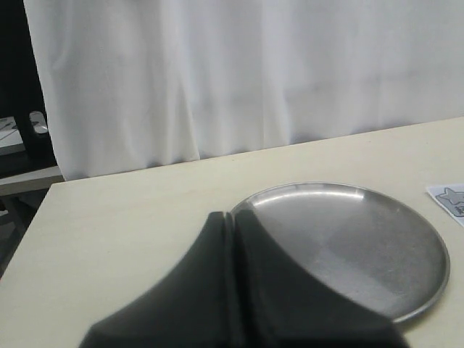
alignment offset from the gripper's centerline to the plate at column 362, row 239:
15.5 centimeters to the right, 16.8 centimeters down
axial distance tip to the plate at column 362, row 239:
26.4 centimeters
